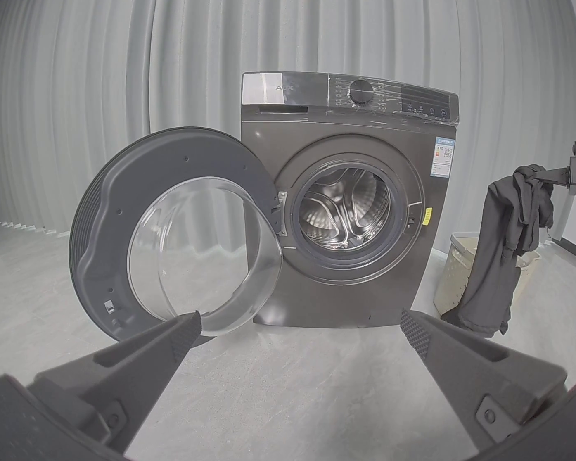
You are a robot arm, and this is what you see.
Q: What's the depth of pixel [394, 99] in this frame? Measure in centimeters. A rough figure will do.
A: 43 cm
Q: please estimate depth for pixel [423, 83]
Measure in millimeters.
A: 802 mm
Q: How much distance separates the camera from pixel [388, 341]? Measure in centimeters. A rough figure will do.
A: 72 cm
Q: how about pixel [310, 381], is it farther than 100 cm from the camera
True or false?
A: false
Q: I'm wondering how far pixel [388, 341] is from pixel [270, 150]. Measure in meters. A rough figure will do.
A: 0.78 m
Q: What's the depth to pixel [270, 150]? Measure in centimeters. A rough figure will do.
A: 52 cm
